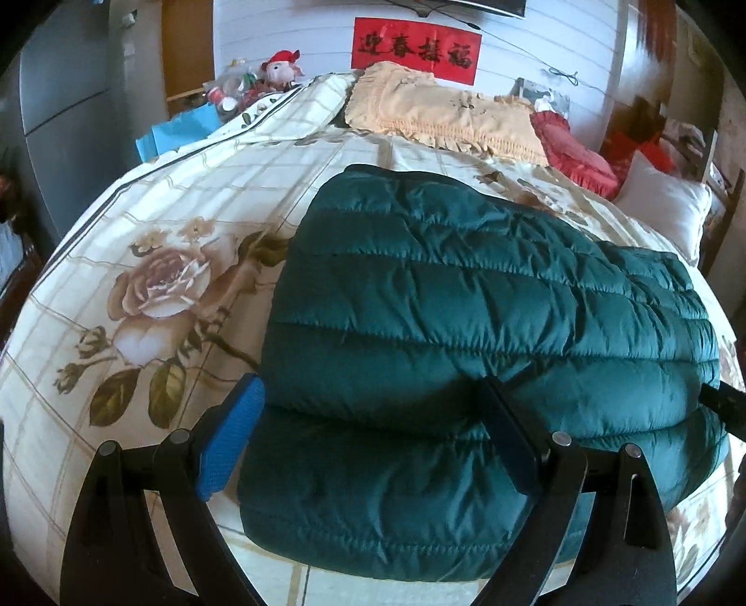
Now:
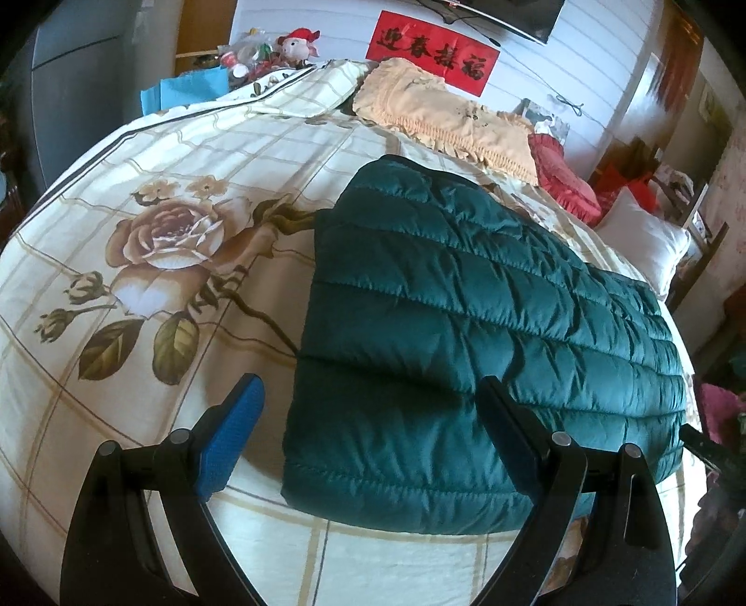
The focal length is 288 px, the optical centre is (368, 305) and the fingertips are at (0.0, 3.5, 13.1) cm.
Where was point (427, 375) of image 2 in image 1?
[376, 421]
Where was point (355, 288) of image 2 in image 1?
[302, 327]
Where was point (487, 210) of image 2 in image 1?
[463, 207]
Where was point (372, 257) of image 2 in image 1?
[316, 288]
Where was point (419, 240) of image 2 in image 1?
[373, 260]
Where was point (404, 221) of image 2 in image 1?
[359, 239]
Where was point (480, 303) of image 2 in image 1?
[444, 327]
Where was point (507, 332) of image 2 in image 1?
[483, 356]
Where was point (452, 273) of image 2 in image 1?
[408, 295]
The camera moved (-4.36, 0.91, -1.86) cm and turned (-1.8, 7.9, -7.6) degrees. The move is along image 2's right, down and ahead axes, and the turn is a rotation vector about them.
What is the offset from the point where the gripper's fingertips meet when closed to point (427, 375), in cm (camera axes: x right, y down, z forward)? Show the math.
In image 1: (376, 421)
Lens distortion: small
Corrected for the turn = (376, 421) rotated by (1.8, -7.9, 7.6) degrees = (322, 409)
Parallax in x = 322 - 427 = -105 px
Pixels from centre = 322 - 368 = -46 px
Depth = (focal length * move right - pixels from centre * move ahead) / parallax = (288 * (-4.36) - (-46) * (-1.86)) / (-105) = (-1255.68 - 85.56) / (-105) = -1341.24 / (-105) = 12.8 cm
Right of the camera ≈ 2.7 cm
Down from the camera ≈ 3.3 cm
Offset = (right, down, depth) - fingertips = (2.7, 3.3, 12.8) - (0.0, 3.5, 13.1) = (2.7, -0.2, -0.3) cm
Is that point where the fingertips would close? maybe
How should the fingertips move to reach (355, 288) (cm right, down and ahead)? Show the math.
In image 1: (302, 327)
Lens distortion: small
Corrected for the turn = (302, 327) rotated by (1.8, -7.9, 7.6) degrees = (257, 307)
Parallax in x = 257 - 355 = -98 px
Pixels from centre = 257 - 368 = -111 px
Depth = (focal length * move right - pixels from centre * move ahead) / parallax = (288 * (-4.36) - (-111) * (-1.86)) / (-98) = (-1255.68 - 206.46) / (-98) = -1462.14 / (-98) = 14.9 cm
Right of the camera = (x - centre x) * depth / focal length = (355 - 368) * 14.9 / 288 = -0.7 cm
Down from the camera = (y - centre y) * depth / focal length = (288 - 305) * 14.9 / 288 = -0.9 cm
Offset = (right, down, depth) - fingertips = (-0.7, -0.9, 14.9) - (0.0, 3.5, 13.1) = (-0.7, -4.4, 1.8) cm
Is that point where the fingertips would close? no
